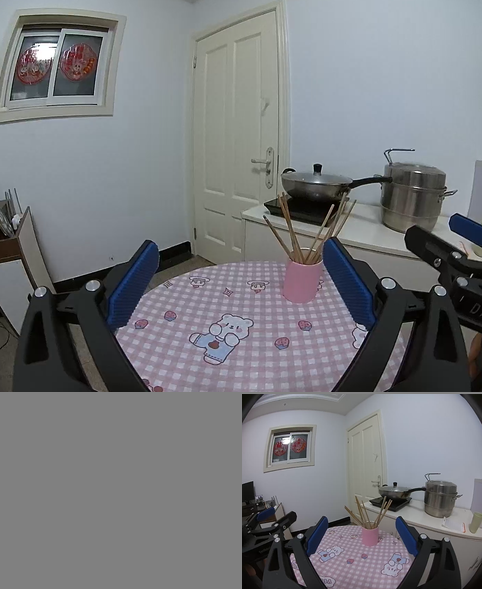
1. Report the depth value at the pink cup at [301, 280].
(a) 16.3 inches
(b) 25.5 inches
a
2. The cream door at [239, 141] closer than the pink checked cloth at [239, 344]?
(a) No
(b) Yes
a
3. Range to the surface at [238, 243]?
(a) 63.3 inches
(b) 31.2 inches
a
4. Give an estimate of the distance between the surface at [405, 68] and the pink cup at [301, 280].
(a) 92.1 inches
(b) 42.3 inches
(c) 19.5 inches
b
